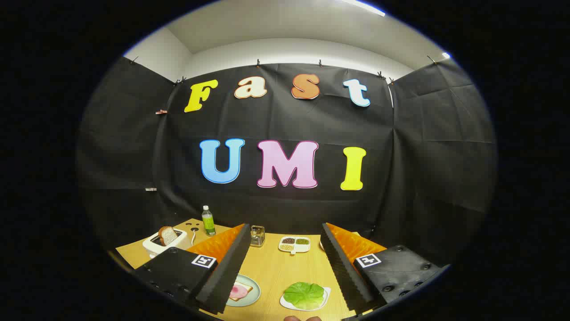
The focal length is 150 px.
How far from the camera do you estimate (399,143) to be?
88.2 cm

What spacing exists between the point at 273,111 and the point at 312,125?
277mm

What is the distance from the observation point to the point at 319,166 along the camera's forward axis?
2.867 feet

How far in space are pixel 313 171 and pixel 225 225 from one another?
725 mm

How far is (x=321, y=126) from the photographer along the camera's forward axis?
2.930ft

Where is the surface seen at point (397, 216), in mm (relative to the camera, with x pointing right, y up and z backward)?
(789, -414, -791)

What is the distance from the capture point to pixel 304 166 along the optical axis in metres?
0.868

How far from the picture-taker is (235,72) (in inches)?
36.26

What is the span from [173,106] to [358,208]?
70.33 inches

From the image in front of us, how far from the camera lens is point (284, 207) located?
33.69 inches

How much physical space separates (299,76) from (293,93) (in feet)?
0.680

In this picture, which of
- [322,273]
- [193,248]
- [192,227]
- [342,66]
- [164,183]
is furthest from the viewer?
[342,66]

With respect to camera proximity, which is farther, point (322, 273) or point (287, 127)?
point (287, 127)

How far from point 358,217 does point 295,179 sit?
0.539m

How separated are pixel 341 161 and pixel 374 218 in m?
0.559

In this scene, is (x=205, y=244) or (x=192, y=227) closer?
(x=205, y=244)

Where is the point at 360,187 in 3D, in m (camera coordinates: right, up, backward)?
(0.467, -0.156, -0.878)

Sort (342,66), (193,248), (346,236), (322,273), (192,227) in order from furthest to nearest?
1. (342,66)
2. (192,227)
3. (322,273)
4. (346,236)
5. (193,248)

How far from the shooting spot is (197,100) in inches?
35.81

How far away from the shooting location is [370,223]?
0.876m

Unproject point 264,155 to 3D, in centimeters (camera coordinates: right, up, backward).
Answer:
(-15.1, 7.6, -86.9)

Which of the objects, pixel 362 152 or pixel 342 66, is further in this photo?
pixel 342 66

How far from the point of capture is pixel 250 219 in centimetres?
85.6
